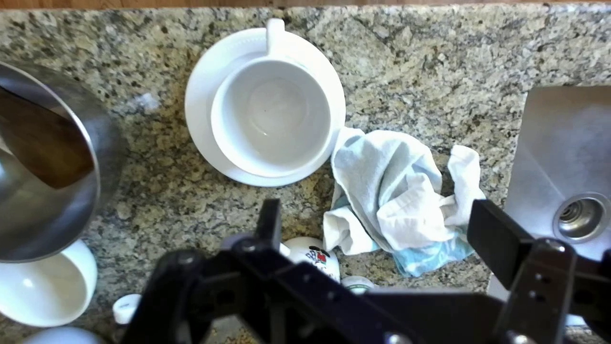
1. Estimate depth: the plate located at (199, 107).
0.409 m.
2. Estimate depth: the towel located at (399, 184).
0.431 m.
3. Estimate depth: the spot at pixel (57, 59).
0.400 m.
